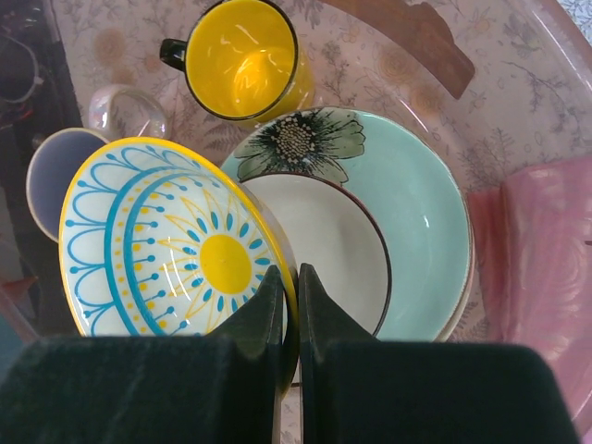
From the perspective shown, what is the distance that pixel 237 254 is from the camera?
0.581 feet

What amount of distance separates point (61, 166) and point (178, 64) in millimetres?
122

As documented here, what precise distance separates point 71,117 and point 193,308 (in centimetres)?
33.0

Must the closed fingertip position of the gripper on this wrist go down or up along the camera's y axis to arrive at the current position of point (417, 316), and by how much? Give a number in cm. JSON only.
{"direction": "down", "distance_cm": 4.4}

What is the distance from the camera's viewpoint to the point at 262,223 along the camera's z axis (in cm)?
11.6

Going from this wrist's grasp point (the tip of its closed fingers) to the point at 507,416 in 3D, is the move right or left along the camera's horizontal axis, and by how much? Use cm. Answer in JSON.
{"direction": "right", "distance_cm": 1.9}

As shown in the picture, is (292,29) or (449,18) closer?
(292,29)

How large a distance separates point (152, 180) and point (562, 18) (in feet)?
1.12

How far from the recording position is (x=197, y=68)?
274mm

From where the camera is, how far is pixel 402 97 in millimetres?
320

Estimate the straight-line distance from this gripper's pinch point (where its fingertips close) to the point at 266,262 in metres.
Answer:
0.02

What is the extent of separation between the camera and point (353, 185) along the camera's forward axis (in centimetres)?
26.6

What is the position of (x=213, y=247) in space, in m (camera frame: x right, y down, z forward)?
(-0.042, 0.011, 0.182)

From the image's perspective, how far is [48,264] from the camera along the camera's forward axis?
16.36 inches

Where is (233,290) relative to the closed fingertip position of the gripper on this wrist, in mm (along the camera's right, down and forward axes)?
(-30, 14, 34)

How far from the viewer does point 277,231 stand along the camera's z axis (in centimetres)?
12.9

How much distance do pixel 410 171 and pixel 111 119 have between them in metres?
0.22

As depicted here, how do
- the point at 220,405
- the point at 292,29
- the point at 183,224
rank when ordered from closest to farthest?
1. the point at 220,405
2. the point at 183,224
3. the point at 292,29

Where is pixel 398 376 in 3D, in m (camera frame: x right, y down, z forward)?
(0.009, 0.013, 0.031)

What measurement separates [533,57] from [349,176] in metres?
0.19

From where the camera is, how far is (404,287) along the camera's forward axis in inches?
10.06

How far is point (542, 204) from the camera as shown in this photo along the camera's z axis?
0.28 metres

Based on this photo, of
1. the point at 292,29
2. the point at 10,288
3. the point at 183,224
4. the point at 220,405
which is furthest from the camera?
the point at 10,288

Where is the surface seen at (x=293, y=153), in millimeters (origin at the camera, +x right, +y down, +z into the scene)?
(-2, -55, 273)

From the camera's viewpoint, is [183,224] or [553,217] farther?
[553,217]

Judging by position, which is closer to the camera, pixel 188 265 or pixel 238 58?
pixel 188 265

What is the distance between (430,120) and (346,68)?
0.09m
